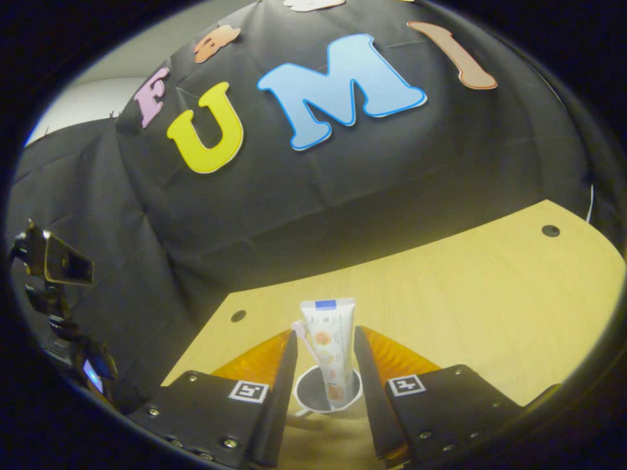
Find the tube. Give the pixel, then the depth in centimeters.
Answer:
(330, 345), 13.5 centimeters

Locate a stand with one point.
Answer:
(52, 264)

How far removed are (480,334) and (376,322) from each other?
174 millimetres

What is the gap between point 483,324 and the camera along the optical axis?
0.195m

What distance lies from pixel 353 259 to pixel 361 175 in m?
0.251

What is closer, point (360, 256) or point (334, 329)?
point (334, 329)

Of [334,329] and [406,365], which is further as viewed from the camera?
[334,329]

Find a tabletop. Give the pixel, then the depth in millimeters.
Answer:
(238, 316), 532 millimeters

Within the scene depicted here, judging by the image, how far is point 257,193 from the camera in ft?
1.950

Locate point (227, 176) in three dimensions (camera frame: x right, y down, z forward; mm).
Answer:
(-260, -209, 603)

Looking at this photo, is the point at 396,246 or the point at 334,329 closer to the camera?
the point at 334,329

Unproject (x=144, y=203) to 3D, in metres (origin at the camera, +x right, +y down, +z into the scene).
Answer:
(-0.732, -0.181, 0.712)

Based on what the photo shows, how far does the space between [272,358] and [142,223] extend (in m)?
0.948

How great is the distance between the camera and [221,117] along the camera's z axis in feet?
1.716

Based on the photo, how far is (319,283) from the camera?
52.6 cm

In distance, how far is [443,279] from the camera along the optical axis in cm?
33.0

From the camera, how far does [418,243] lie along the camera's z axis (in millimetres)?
492

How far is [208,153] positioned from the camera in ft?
1.935

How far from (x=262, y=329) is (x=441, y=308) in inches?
14.29

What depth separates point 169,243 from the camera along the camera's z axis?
0.746 m

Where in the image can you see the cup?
(311,397)
